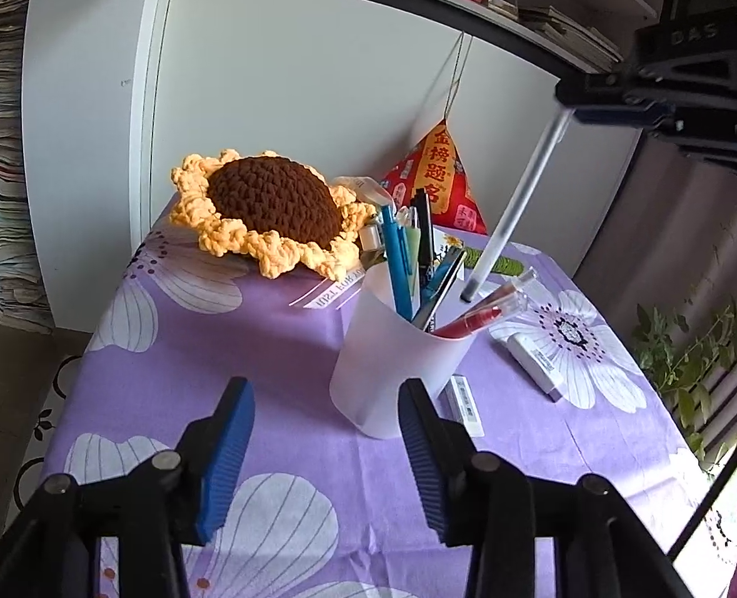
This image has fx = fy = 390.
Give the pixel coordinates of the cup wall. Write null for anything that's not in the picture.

[392, 358]

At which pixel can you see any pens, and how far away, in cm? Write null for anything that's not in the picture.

[408, 271], 22.4 centimeters

